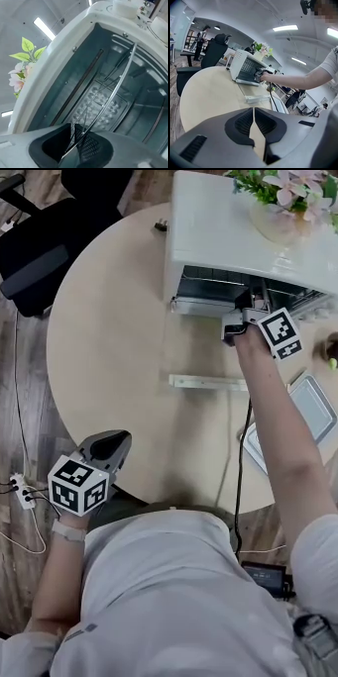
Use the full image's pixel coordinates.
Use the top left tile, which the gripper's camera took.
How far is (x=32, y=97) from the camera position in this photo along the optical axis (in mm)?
60

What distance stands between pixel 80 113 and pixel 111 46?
27.6 centimetres

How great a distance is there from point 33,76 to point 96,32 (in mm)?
103

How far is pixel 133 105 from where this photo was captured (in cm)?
22.9

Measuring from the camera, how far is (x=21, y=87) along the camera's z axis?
0.462 feet

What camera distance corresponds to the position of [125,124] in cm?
20.7

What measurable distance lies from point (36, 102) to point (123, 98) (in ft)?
1.055

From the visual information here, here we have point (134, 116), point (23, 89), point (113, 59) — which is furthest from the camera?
point (134, 116)

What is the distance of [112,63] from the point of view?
0.149 metres

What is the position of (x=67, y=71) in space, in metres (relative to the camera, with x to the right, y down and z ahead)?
(-0.022, -0.017, 0.086)

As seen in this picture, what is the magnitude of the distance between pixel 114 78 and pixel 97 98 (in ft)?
0.419

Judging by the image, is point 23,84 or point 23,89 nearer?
point 23,89

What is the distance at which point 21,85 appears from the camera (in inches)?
5.51

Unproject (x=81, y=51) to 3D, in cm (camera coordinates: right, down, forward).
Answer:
(-0.2, -4.5, 8.9)

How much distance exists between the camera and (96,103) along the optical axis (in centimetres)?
29.1

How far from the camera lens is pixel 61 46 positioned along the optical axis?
0.068 meters

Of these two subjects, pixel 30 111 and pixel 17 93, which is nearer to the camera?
pixel 30 111
